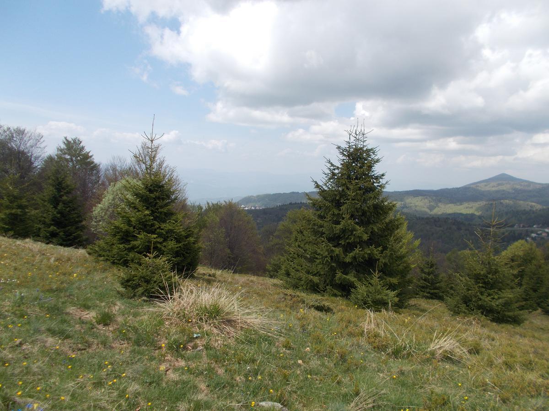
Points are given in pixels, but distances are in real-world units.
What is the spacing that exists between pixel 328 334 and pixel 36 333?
15.7 ft

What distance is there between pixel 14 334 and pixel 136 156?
695 cm

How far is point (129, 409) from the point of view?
2758 millimetres

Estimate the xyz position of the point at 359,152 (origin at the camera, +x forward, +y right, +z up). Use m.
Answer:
(10.00, 3.14, 1.96)

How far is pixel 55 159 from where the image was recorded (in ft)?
115

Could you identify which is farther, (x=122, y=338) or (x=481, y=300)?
(x=481, y=300)

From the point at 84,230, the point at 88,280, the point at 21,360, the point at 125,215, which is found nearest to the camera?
the point at 21,360

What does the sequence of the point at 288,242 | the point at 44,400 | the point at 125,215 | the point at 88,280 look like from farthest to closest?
the point at 288,242, the point at 125,215, the point at 88,280, the point at 44,400

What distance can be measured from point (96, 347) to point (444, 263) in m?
70.8

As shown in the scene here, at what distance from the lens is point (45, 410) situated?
8.09 ft

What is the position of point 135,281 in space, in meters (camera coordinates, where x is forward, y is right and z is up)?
(6.29, -3.24, -1.77)

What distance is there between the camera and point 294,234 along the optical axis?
20.6 m

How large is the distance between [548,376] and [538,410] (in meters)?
1.66

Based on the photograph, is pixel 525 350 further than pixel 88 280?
No

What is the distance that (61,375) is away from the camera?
3.04 m

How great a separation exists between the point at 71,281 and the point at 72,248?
8284mm

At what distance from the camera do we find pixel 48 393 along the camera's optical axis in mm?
2691

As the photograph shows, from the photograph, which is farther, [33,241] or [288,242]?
[288,242]

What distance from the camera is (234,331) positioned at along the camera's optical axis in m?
4.96

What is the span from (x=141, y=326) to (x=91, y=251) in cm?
695

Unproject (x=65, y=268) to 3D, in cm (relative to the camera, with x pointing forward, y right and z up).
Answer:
(762, -590, -179)

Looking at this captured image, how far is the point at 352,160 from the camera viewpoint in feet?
33.1

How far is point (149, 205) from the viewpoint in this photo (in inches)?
340
